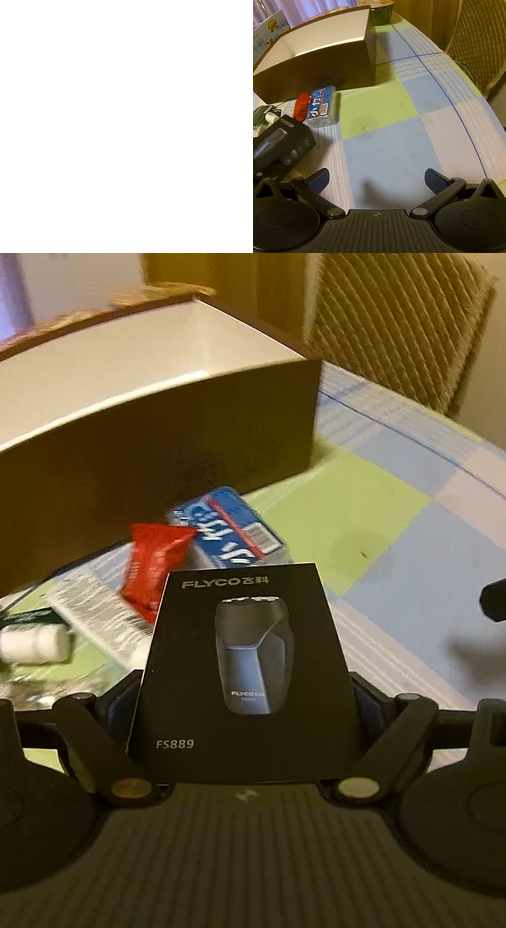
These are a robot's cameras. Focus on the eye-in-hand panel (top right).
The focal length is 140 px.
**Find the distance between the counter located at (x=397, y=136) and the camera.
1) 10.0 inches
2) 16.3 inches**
1)

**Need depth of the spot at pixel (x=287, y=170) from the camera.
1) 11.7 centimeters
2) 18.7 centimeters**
2)

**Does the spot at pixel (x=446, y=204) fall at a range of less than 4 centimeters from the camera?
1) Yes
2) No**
2)

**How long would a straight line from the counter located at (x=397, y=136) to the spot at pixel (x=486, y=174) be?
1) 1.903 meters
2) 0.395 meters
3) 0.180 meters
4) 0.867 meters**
3)

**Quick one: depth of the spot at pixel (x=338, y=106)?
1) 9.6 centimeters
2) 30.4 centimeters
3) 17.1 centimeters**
2)

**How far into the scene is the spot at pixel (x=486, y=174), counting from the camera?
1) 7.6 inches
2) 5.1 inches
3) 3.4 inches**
1)

